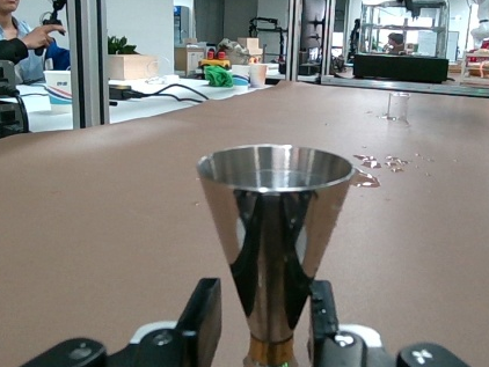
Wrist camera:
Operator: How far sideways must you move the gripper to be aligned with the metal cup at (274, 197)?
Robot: 0.6 cm to the right
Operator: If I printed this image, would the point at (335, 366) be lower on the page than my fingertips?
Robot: yes
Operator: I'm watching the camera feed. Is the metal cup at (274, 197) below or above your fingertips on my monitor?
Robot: above
